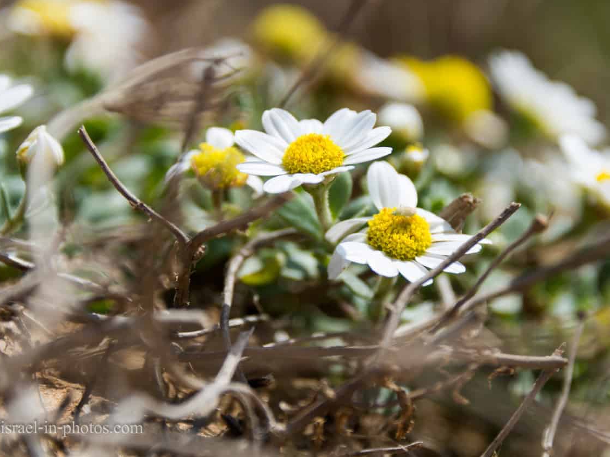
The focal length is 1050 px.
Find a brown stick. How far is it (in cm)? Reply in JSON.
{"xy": [437, 270], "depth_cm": 16.9}
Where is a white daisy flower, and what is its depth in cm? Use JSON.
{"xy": [395, 232], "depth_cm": 18.0}
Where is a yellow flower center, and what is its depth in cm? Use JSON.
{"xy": [312, 154], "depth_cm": 18.0}
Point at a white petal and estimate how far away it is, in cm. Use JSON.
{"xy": [5, 101], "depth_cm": 19.1}
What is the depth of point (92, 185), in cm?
24.0
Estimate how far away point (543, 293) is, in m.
0.238
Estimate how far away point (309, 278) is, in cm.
20.4
